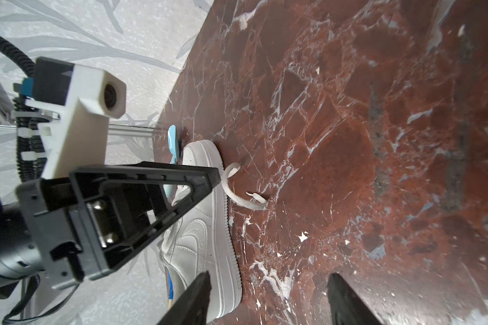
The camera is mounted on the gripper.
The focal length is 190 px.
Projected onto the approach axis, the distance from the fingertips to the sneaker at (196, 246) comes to fifteen centimetres.
